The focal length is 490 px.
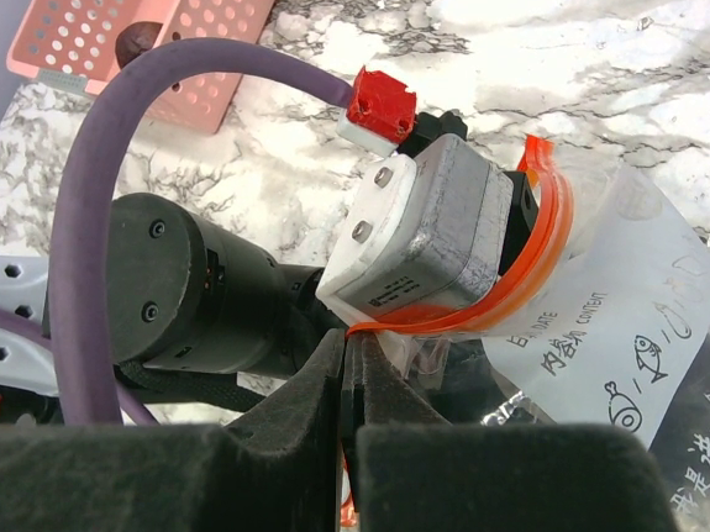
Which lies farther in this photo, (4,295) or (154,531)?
(4,295)

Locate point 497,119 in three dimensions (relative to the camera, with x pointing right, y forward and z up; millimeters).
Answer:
(89, 302, 92)

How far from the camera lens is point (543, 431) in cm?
3.3

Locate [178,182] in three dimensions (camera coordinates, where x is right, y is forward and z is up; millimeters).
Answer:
(-153, 429, 73)

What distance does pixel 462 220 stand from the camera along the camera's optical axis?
0.114 meters

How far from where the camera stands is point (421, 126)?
0.135m

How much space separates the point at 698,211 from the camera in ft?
0.781

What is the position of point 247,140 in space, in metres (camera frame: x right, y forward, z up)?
(-0.087, 0.401, 0.102)

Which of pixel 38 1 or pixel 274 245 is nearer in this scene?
pixel 274 245

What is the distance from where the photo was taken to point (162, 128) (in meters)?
0.457

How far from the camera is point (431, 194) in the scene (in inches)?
4.44

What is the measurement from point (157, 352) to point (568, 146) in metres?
0.243

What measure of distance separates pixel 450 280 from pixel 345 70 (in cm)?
30.0

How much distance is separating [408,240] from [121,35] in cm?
42.1

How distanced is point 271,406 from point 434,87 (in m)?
0.292

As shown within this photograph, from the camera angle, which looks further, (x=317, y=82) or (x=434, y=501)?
(x=317, y=82)

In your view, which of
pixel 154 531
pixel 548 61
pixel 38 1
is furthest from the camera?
pixel 38 1

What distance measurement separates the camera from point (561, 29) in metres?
0.297

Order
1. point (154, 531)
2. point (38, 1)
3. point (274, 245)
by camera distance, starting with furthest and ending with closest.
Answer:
point (38, 1), point (274, 245), point (154, 531)

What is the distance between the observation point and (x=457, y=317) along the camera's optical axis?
125 millimetres

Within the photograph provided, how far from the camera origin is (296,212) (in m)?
0.358

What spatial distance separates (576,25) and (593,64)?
31 millimetres

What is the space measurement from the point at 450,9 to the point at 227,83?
0.615ft
